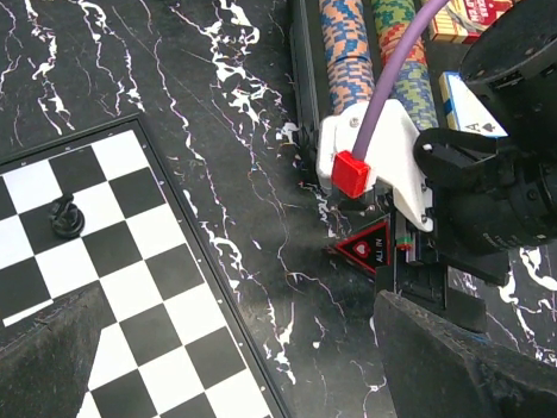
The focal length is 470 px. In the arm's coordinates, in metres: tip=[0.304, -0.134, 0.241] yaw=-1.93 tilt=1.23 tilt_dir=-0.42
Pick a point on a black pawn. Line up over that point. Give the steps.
Black pawn: at (66, 216)
Going straight down, the gripper lands at: (192, 364)
Error right in the image ≈ -0.096 m
Error up in the image ≈ 0.099 m
Image right, in the arm's axes = (cos(yaw), sin(yaw)) = (cos(-1.93), sin(-1.93)) = (-0.352, -0.936)
Image up, in the arm's axes = (-sin(yaw), cos(yaw)) = (0.936, -0.352)
Move = error right × image right + error up × image up = -0.096 × (-0.352, -0.936) + 0.099 × (0.936, -0.352) = (0.126, 0.055) m
Goal = tip + move = (0.304, -0.134) + (0.126, 0.055) = (0.430, -0.079) m
Length of the move = √(0.126² + 0.055²) = 0.137 m
Lined up already (within 0.02 m)? 0.137 ≥ 0.02, so no
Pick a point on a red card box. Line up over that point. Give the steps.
Red card box: at (464, 10)
Going straight down, the gripper lands at: (192, 364)
Error right in the image ≈ 0.233 m
Error up in the image ≈ 0.317 m
Image right, in the arm's axes = (cos(yaw), sin(yaw)) = (cos(-1.93), sin(-1.93)) = (-0.352, -0.936)
Image up, in the arm's axes = (-sin(yaw), cos(yaw)) = (0.936, -0.352)
Move = error right × image right + error up × image up = 0.233 × (-0.352, -0.936) + 0.317 × (0.936, -0.352) = (0.215, -0.330) m
Goal = tip + move = (0.304, -0.134) + (0.215, -0.330) = (0.519, -0.464) m
Length of the move = √(0.215² + (-0.330)²) = 0.394 m
Lined up already (within 0.02 m)? 0.394 ≥ 0.02, so no
